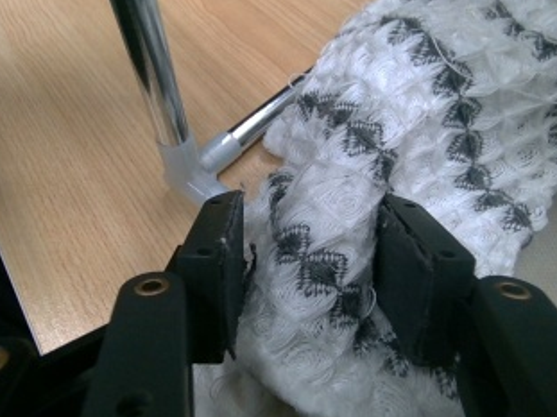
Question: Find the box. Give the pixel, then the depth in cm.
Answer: I don't see any box in this image.

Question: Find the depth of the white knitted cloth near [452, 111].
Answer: 10.0 cm

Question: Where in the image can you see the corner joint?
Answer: [190, 176]

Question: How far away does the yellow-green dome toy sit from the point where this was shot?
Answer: The camera can't see the yellow-green dome toy from here.

